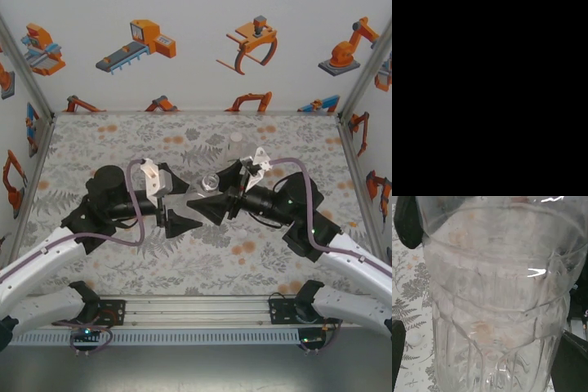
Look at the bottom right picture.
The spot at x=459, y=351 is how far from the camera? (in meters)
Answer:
It's 0.100 meters away.
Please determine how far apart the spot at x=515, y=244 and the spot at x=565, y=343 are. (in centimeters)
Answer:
Around 5.7 centimeters.
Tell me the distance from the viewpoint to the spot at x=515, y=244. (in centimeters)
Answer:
Around 7.7 centimeters.
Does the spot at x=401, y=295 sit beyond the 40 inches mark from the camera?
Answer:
nope
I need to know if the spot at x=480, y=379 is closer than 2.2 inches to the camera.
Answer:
nope
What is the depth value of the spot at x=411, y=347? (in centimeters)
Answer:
Around 44.0 centimeters.
